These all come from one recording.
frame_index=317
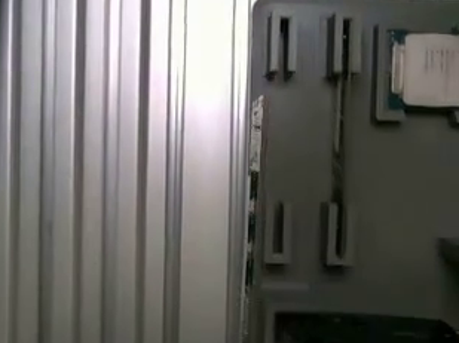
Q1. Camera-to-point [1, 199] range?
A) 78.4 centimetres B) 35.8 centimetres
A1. B) 35.8 centimetres

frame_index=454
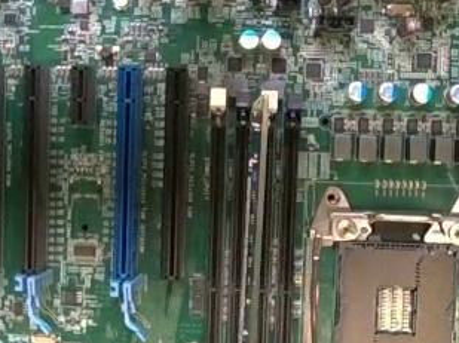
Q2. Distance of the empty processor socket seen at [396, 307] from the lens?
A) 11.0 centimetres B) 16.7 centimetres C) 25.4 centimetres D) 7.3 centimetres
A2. C) 25.4 centimetres

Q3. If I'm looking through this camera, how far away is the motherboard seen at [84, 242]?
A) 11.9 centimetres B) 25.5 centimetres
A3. B) 25.5 centimetres

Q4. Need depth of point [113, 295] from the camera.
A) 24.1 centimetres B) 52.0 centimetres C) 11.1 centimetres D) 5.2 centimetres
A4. A) 24.1 centimetres

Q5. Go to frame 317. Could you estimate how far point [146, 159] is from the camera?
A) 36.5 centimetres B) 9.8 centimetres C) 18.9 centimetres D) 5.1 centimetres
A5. A) 36.5 centimetres

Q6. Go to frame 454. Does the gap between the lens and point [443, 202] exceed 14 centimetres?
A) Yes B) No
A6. A) Yes

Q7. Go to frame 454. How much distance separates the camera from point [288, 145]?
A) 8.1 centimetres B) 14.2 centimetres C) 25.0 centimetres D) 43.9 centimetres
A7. C) 25.0 centimetres

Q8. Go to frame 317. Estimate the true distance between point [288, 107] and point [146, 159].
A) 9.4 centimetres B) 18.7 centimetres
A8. A) 9.4 centimetres

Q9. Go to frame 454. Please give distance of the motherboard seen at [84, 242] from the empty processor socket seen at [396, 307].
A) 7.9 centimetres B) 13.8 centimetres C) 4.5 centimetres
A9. B) 13.8 centimetres

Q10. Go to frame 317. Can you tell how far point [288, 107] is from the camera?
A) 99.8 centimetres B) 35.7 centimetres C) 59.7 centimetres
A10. B) 35.7 centimetres

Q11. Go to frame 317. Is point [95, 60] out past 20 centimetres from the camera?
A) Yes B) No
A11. A) Yes

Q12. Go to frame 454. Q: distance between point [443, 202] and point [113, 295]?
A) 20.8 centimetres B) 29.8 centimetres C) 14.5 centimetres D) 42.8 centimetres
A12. C) 14.5 centimetres

